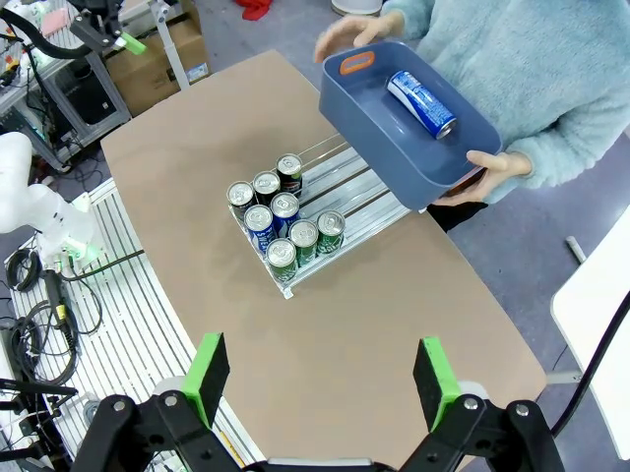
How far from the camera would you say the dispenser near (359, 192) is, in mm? 803mm
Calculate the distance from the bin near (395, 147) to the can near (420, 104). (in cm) 15cm
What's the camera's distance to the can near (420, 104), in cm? 56cm
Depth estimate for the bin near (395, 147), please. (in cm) 48cm
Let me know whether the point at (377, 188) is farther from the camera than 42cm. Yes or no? yes
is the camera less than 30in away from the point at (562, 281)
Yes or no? no
